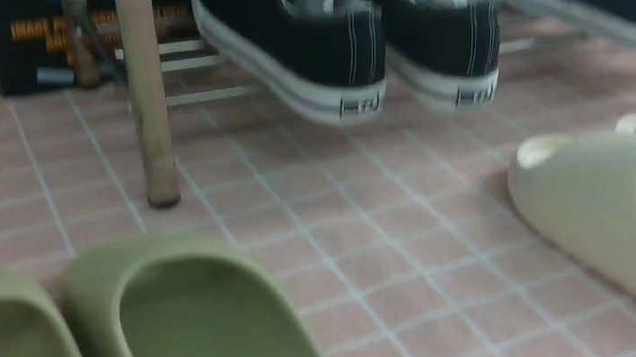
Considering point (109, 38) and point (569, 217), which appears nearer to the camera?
point (569, 217)

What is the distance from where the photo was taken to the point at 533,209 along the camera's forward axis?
59.0cm

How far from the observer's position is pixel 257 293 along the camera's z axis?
1.482 feet

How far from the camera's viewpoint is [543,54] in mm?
914

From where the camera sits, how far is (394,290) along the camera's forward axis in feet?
1.74

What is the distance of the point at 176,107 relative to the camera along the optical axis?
770 millimetres

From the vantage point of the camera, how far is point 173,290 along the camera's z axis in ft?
1.55

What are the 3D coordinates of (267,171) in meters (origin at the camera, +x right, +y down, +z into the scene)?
(-0.041, -0.005, 0.666)

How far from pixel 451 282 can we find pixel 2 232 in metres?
0.32

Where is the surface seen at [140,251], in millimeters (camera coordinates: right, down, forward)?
(-94, 39, 436)

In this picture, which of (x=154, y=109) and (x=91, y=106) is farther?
(x=91, y=106)

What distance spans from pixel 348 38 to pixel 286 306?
0.639 feet

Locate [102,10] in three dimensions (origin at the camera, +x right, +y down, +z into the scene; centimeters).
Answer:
(-19.2, -15.1, 74.8)

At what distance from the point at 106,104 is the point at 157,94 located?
0.747 ft

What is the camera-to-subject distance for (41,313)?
0.41 metres

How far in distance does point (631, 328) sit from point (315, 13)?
299 millimetres

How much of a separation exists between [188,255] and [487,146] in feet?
1.19

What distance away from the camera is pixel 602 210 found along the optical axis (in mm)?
533

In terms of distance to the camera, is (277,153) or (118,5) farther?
(277,153)

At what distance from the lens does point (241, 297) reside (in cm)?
45.8

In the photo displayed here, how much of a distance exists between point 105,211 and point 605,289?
1.193 ft
